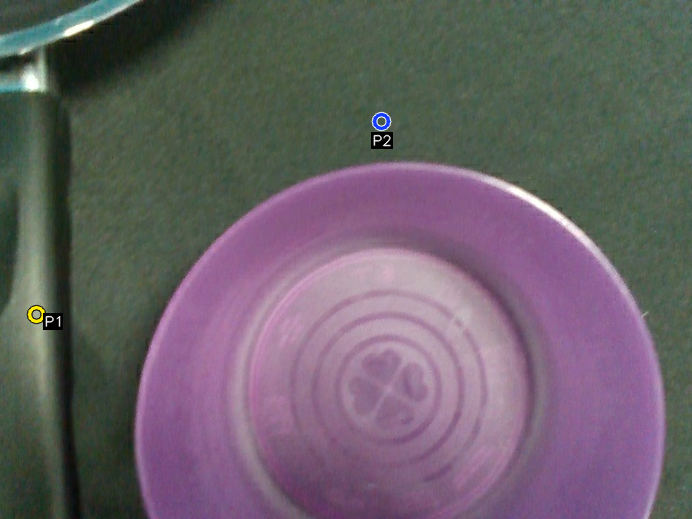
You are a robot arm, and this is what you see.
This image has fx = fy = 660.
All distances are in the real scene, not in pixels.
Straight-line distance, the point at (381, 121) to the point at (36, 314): 4.3 inches.
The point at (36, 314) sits 5.8 inches from the camera.
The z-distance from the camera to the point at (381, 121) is 7.8 inches.
